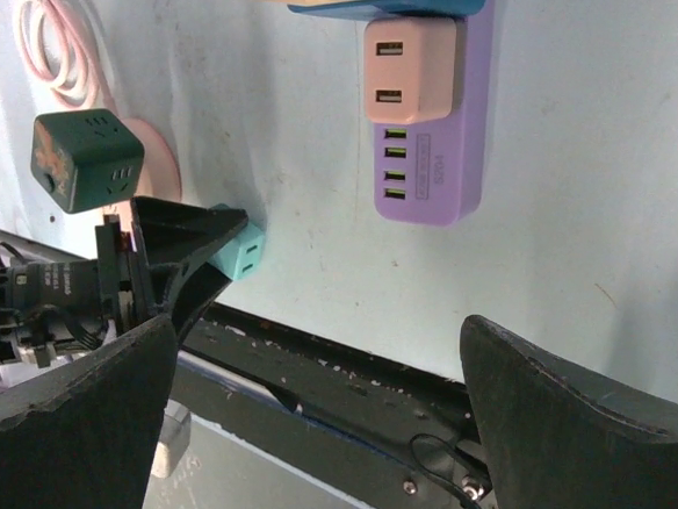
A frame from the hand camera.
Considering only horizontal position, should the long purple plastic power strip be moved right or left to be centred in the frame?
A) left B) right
A
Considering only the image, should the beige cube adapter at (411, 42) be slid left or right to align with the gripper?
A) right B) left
B
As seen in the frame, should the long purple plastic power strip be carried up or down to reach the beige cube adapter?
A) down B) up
B
